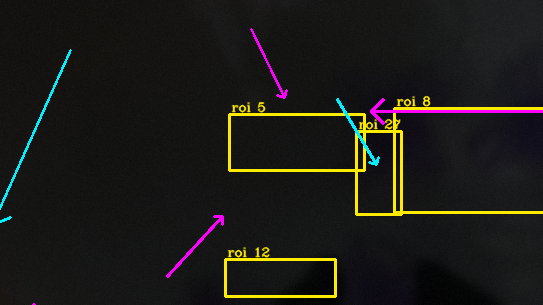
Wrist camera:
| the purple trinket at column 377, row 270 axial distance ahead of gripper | 2.6 cm. |
